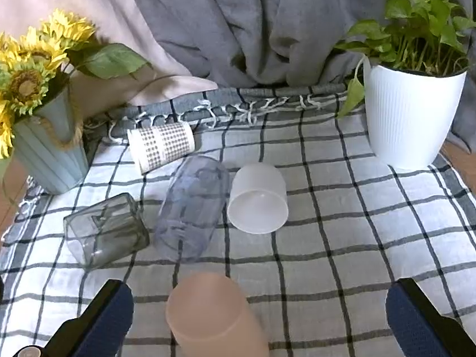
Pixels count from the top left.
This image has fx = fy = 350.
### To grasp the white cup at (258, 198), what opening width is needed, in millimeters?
~65 millimeters

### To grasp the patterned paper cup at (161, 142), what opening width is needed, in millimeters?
~61 millimeters

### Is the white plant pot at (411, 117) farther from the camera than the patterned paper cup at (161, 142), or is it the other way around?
The patterned paper cup

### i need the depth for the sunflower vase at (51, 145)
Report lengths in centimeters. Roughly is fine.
~45 centimeters

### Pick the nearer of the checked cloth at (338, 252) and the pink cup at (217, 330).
The pink cup

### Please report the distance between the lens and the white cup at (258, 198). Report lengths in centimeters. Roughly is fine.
~39 centimeters

